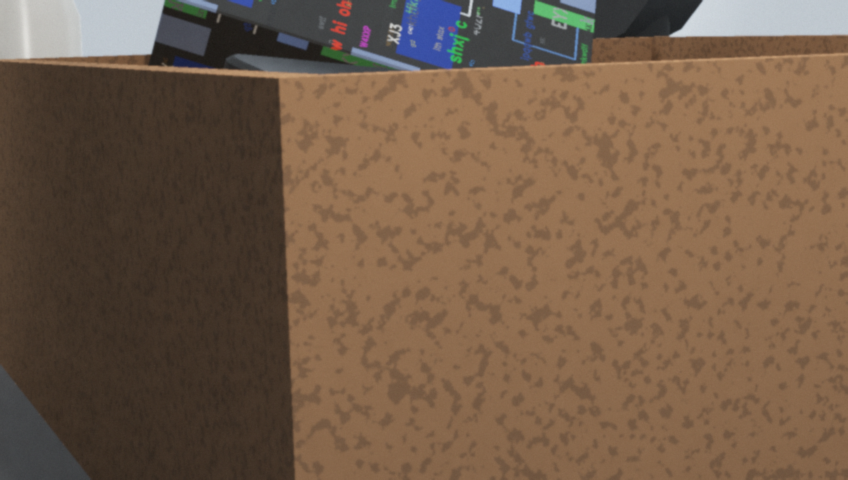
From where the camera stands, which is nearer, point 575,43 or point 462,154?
point 462,154

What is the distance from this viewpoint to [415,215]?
0.980 ft

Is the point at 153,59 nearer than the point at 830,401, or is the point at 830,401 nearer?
the point at 830,401

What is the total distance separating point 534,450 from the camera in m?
0.313

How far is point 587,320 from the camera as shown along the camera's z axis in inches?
12.35

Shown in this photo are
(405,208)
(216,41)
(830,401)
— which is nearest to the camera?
(405,208)

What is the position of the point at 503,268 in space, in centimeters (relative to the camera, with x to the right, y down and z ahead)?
(1.4, 0.5, 30.6)

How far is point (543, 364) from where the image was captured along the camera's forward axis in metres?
0.311

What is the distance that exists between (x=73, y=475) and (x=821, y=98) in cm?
26.6

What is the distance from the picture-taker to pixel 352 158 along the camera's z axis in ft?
0.963

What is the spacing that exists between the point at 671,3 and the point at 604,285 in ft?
1.961

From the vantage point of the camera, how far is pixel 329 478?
0.298 meters

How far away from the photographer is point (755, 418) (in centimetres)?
33.0

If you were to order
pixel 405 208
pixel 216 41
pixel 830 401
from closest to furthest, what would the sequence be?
pixel 405 208 → pixel 830 401 → pixel 216 41

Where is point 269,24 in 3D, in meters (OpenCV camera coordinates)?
(-0.058, -0.080, 0.630)

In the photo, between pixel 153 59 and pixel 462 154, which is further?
pixel 153 59

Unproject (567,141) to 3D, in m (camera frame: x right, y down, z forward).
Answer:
(0.026, -0.018, 0.308)

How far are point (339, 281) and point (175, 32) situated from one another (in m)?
0.361

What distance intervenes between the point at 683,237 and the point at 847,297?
4.0cm

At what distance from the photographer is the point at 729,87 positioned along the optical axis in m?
0.320

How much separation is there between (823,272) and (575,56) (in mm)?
349

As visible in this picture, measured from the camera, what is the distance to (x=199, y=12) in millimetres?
628
